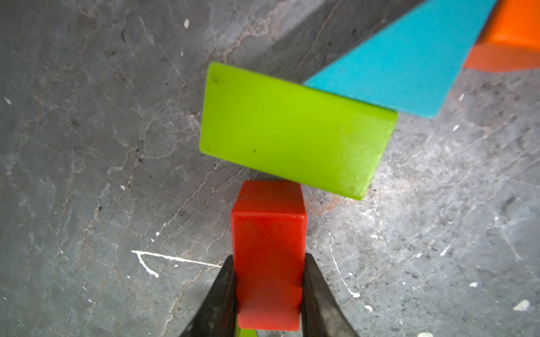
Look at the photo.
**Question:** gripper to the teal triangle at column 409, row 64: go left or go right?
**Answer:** right

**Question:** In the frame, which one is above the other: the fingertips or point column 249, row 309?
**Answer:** The fingertips appear above point column 249, row 309 in the frame.

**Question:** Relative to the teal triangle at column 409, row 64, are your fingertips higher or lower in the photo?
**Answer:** The fingertips are lower in the photo.

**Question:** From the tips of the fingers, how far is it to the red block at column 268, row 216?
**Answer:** Around 3.9 cm to the red block at column 268, row 216.

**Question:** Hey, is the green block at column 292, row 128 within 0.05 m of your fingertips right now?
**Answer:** No

